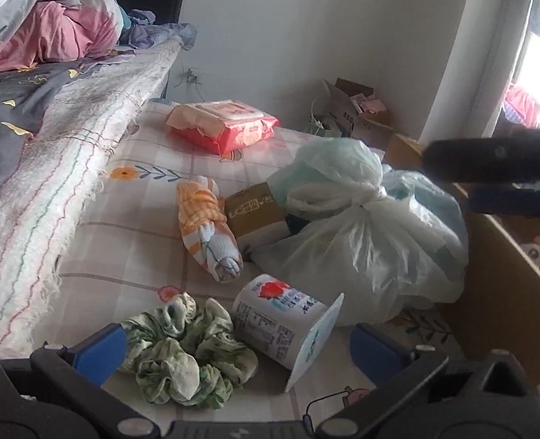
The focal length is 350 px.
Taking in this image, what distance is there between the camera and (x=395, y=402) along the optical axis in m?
0.07

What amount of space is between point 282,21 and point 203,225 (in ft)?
6.36

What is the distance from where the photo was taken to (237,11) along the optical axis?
1752 mm

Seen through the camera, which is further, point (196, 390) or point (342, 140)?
point (342, 140)

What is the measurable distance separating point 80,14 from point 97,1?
65 millimetres

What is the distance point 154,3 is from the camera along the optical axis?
5.170 feet

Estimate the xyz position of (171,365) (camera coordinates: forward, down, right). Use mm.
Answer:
(184, 86, -57)

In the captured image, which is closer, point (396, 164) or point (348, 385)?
point (348, 385)

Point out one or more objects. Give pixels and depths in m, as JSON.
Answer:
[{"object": "red wipes pack", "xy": [223, 127], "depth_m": 0.518}, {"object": "tied white plastic bag", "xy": [365, 226], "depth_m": 0.302}, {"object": "green-and-white scrunchie", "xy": [183, 354], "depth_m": 0.193}, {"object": "orange-and-blue rolled cloth", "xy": [206, 229], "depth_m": 0.304}, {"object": "dark bar", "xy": [513, 171], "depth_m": 0.122}, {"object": "small brown box", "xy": [254, 208], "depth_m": 0.353}]

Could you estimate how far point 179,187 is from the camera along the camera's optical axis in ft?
1.15

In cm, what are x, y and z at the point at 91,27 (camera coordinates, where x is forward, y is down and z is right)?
(86.0, -62.2, -54.3)

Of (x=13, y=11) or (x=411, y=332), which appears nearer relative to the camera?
(x=411, y=332)

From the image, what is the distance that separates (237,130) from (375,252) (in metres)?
0.34

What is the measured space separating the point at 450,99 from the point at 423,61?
27.6 cm

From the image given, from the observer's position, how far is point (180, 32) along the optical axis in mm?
1582

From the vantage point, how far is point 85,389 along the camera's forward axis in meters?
0.06

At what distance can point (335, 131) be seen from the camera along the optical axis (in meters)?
1.96

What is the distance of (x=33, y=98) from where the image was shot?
482 millimetres
